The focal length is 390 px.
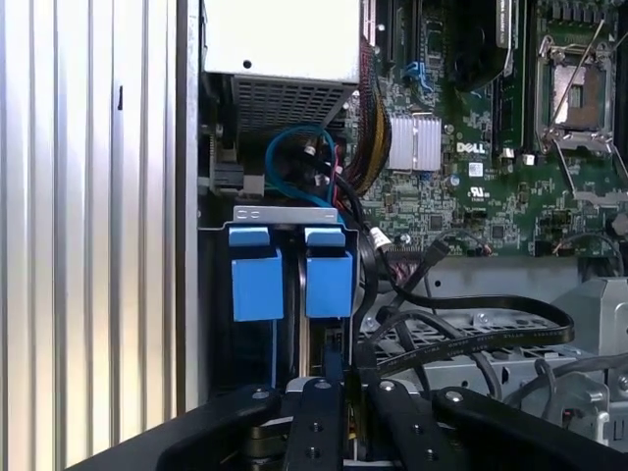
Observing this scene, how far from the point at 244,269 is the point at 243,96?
7.6cm

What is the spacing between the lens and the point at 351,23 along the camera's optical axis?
15.6 centimetres

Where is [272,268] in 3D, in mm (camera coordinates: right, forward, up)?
(-18, 163, -12)

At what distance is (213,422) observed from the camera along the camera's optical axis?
9.4cm

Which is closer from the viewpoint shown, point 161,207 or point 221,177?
point 221,177

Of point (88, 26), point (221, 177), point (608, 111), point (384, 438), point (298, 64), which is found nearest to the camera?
point (384, 438)

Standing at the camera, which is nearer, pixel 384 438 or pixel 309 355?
pixel 384 438

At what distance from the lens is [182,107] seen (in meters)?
0.142

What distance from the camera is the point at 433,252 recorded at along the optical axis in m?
0.298

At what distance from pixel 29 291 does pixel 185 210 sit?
22.0cm

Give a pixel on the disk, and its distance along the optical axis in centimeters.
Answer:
(329,276), 16.6 centimeters

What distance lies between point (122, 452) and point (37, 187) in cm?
27.5

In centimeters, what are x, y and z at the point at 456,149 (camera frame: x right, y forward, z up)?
(11.8, 32.1, 7.5)

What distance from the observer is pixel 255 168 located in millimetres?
238

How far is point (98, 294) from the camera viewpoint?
0.964 feet

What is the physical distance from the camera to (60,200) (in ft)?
0.943

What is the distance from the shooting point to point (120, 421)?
29.9 cm

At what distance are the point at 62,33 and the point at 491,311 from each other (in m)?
0.417
